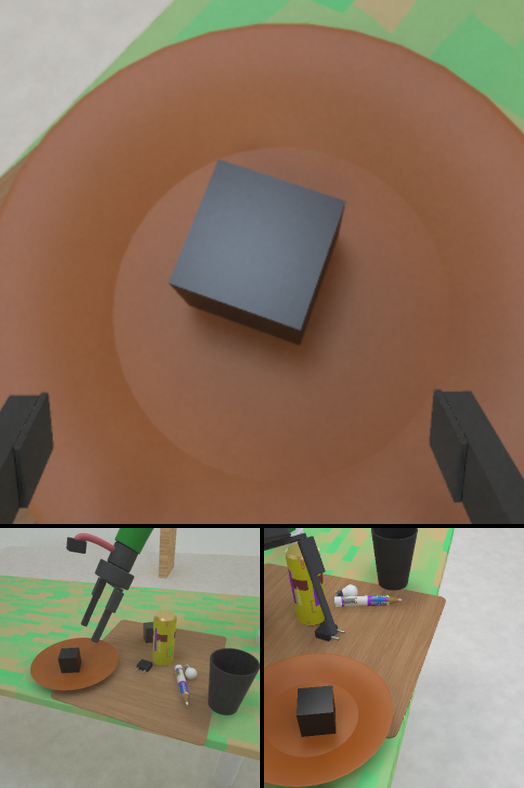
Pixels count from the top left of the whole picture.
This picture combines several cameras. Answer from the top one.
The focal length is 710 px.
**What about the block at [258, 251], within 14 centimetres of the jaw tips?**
Yes

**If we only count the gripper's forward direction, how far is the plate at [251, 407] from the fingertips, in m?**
0.076

